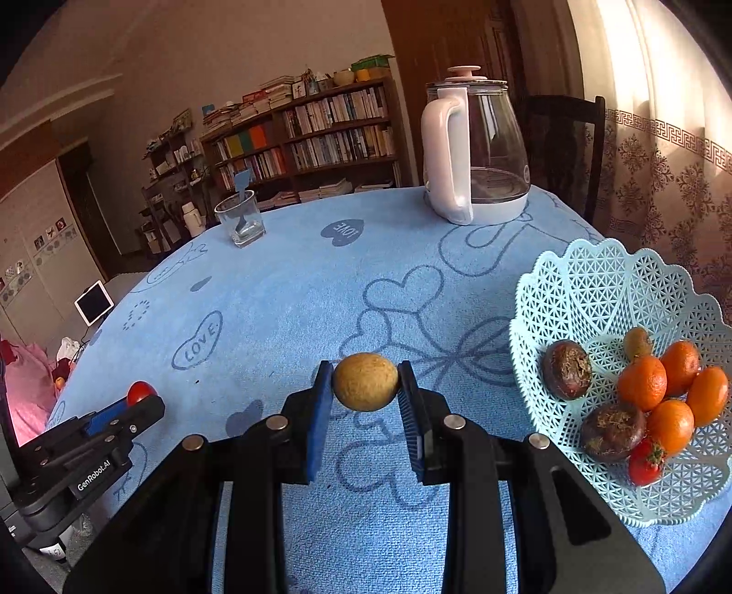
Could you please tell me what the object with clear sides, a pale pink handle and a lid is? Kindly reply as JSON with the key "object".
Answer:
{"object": "kettle"}
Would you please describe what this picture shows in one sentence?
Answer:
A black gripper holds a small round yellowish-brown item over a table with a blue heart-patterned cloth, with a light blue basket of fruit, a glass kettle and a drinking glass on the table, another gripper holding a small red item at the left, and bookshelves in the background.
For this image, determine the depth of the blue heart-print tablecloth near (284, 311).
Answer:
0.270 meters.
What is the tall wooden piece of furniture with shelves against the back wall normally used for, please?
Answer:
Storing and displaying books
camera to the spot at (342, 436) distance pls
Answer:
0.162 meters.
